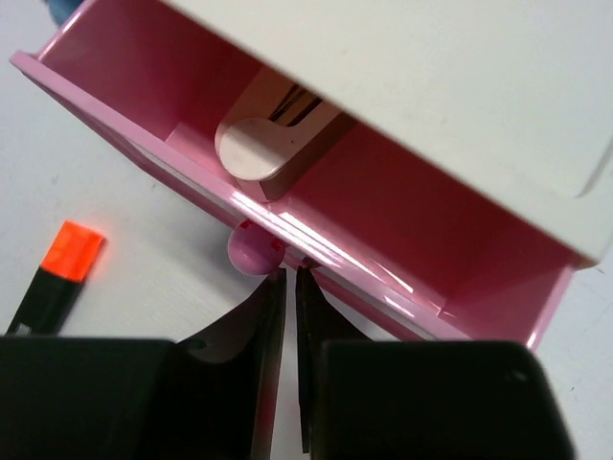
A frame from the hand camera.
<question>I want to know how far the spot at pixel column 186, row 246 is from the spot at pixel column 99, row 24. In cm, please. Format: JSON</question>
<answer>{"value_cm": 15.4}</answer>
<question>From this vantage point, how far off is the smooth white box at column 431, row 77? In cm, please. Format: JSON</question>
<answer>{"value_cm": 9.4}</answer>
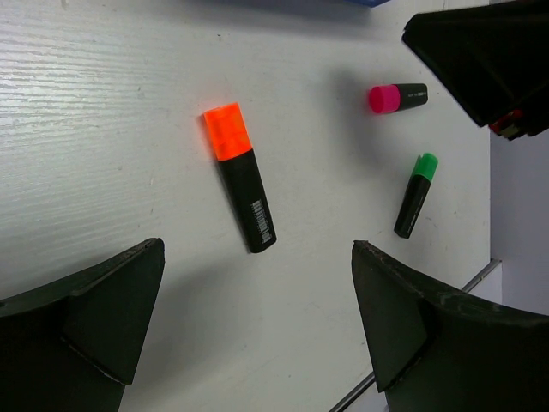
<question>I want to know how far the orange highlighter at column 241, row 189 is from the spot at pixel column 292, row 126. In cm, please. Format: JSON</question>
<answer>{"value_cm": 7.9}</answer>
<question>From this vantage point, how far off is the orange highlighter at column 241, row 189? In cm, please. Format: JSON</question>
<answer>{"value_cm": 22.8}</answer>
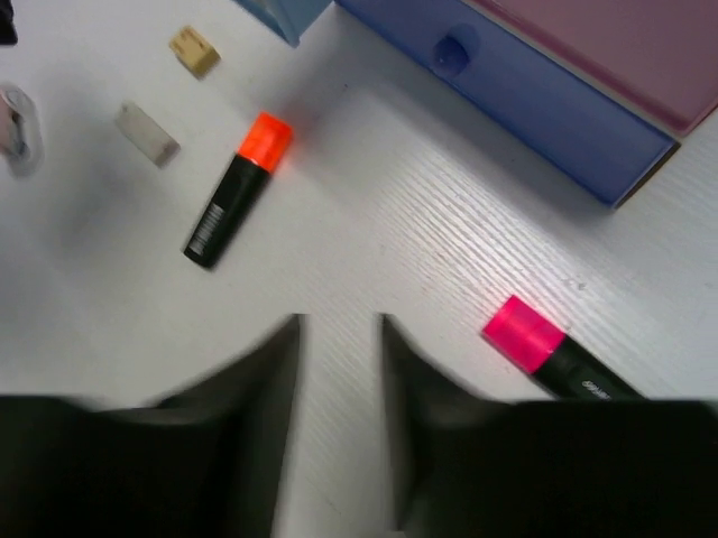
<question>I want to know how far the wide blue-purple drawer at column 528, row 84 is from the pink drawer at column 629, row 45. In cm, please. Format: JSON</question>
<answer>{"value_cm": 6.1}</answer>
<question>From this vantage point, how far off is the spot at pixel column 221, row 117? In cm, please. Format: JSON</question>
<answer>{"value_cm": 30.6}</answer>
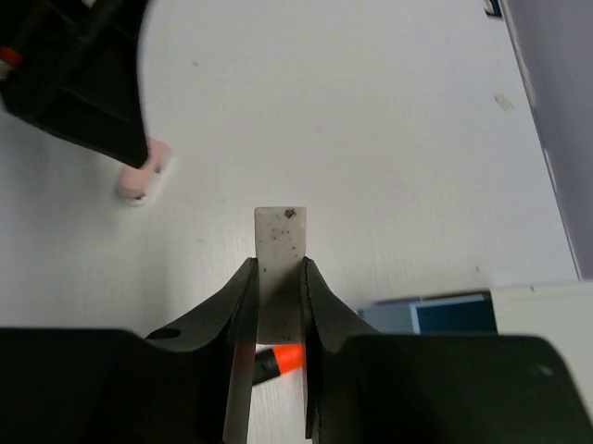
<question>I want to know how far the tan eraser at column 281, row 236 is from the spot at pixel column 548, row 207. In cm, please. Format: JSON</question>
<answer>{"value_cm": 51.7}</answer>
<question>From this vantage point, how far off is the tan eraser at column 281, row 236? In cm, please. Format: JSON</question>
<answer>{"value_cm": 14.4}</answer>
